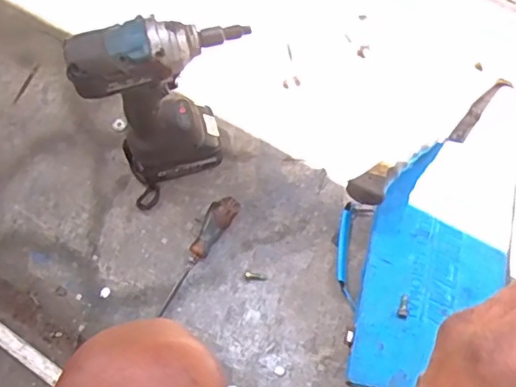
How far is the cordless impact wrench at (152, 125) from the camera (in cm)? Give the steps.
Opposite edges: (150, 16), (150, 210)
Actual size across the view ≈ 22.1 cm
Apparent size = 210 − 16 = 194 px
Focal length ≈ 560 px
Depth = focal length × actual size ÷ apparent size = 560 × 22.1 ÷ 194 = 63.8 cm
